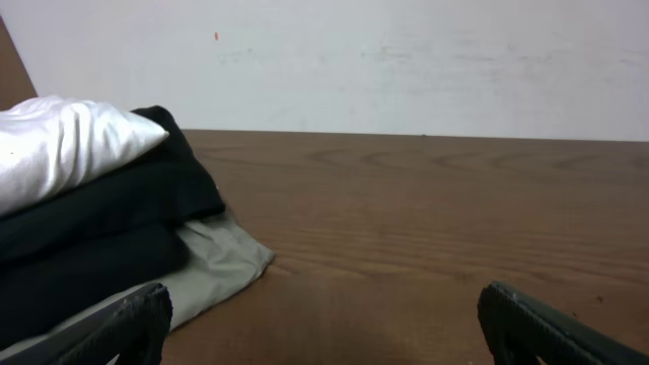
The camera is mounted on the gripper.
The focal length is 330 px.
further back: the surface at (367, 114) or the surface at (467, 262)	surface at (367, 114)
the surface at (333, 299)/the surface at (417, 225) closer to camera	surface at (333, 299)
depth reading for the surface at (377, 249) (inches)	13.9
camera depth of the surface at (121, 336) (inches)	2.9
the surface at (567, 262) range from camera (inches)	13.4
